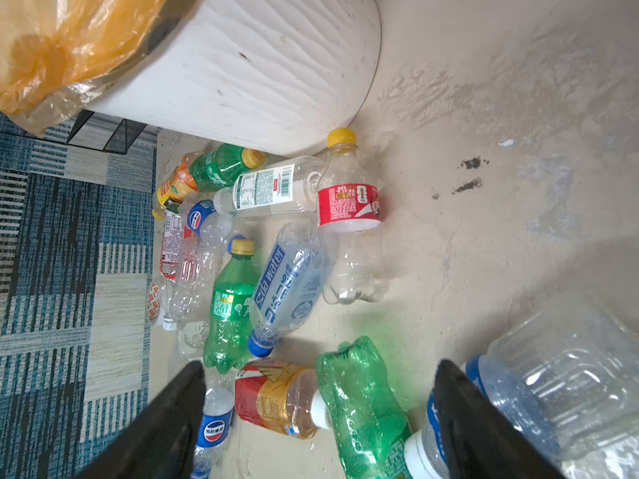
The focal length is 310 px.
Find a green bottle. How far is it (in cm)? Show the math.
Location: (368, 417)
Endpoints: (332, 424), (398, 403)
Span in the image = sqrt((398 - 332)^2 + (424 - 403)^2) = 69 px
True span: about 5.7 cm
Depth = focal length * true span / span in the image = 310 * 5.7 / 69 = 25.6 cm
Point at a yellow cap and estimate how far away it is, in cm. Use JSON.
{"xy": [341, 136], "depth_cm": 30.3}
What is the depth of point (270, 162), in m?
0.445
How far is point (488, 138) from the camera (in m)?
0.248
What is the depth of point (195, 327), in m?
0.469
